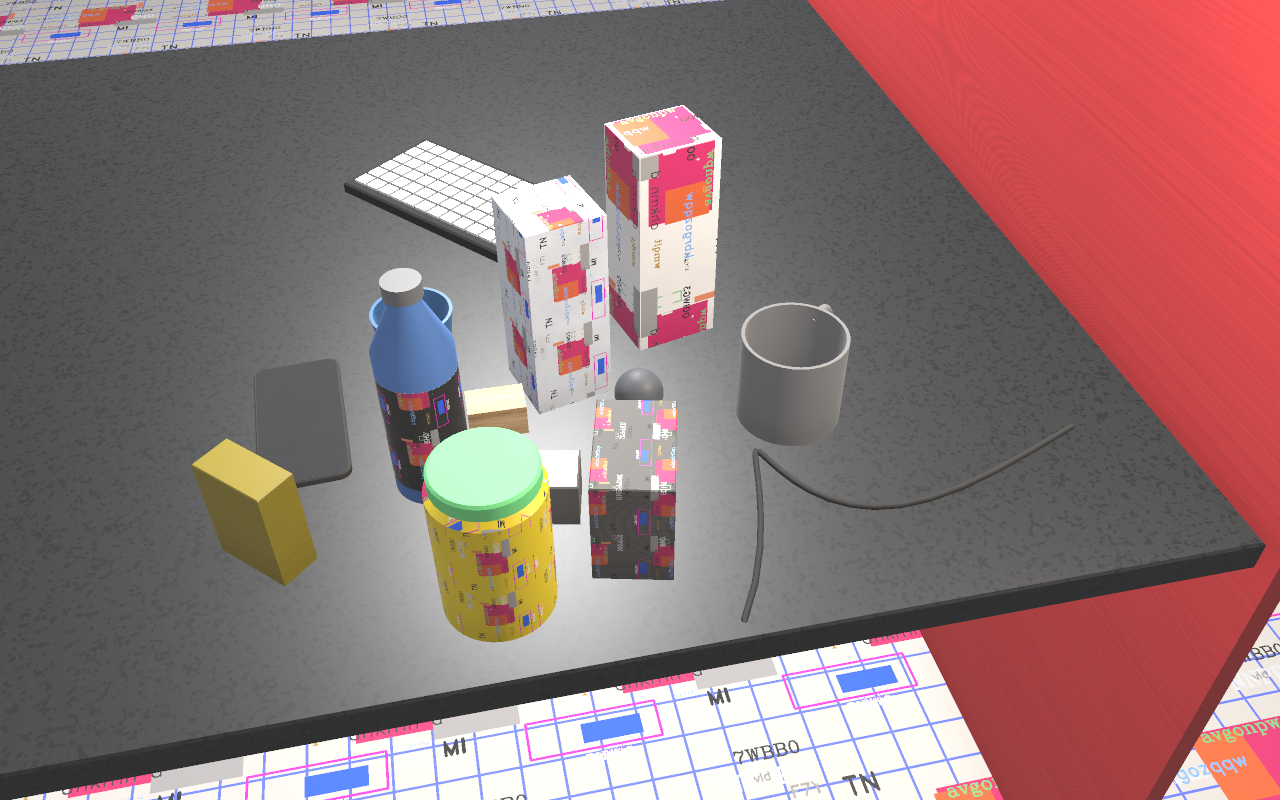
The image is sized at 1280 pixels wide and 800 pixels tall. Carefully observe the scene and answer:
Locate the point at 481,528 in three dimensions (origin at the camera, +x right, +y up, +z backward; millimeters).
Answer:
(-102, -82, -717)

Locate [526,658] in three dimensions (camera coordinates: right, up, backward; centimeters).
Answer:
(-8.0, -18.2, -78.9)

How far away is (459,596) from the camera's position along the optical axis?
30.20 inches

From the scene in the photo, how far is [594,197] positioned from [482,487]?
607 millimetres

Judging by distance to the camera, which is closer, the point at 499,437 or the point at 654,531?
the point at 499,437

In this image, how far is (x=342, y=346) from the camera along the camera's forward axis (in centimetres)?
105.5

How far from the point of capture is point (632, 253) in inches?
38.99

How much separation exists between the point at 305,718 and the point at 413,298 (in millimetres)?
296

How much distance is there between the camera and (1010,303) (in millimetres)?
1102

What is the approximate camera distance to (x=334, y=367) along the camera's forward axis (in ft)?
3.341

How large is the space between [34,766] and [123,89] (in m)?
1.014

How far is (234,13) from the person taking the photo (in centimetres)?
333.0

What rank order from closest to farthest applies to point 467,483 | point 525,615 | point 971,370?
point 467,483 → point 525,615 → point 971,370

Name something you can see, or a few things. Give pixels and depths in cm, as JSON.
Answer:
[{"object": "block", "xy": [498, 408], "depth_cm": 94.3}, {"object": "phone", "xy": [303, 421], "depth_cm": 96.4}]

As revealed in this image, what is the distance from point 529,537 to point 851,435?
34.3 centimetres

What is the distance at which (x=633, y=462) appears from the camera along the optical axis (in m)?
0.799

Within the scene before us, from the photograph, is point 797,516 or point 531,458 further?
point 797,516

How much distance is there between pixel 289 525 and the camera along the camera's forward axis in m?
0.815
